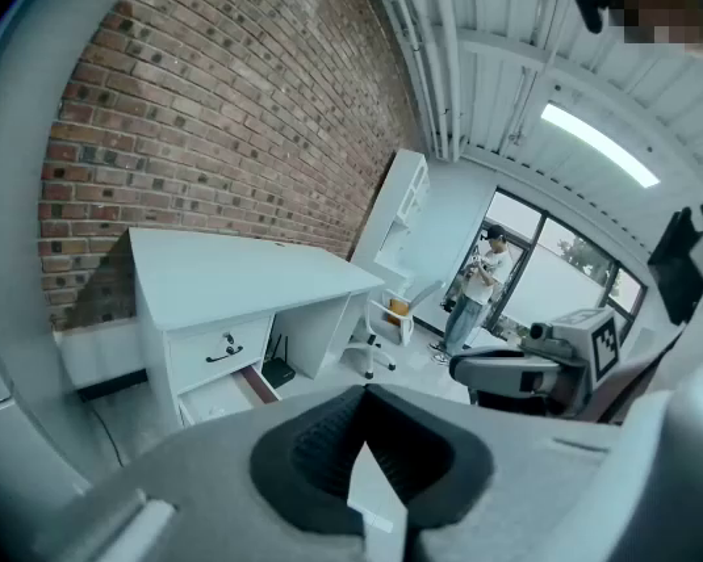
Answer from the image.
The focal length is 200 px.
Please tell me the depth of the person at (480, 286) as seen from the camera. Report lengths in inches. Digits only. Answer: 69.8
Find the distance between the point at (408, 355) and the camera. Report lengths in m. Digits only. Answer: 1.938
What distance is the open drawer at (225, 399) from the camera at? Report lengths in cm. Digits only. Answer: 58.4
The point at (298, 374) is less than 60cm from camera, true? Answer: nope
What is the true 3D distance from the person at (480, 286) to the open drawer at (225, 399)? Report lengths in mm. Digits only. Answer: 2154
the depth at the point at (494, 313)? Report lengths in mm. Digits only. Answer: 2750
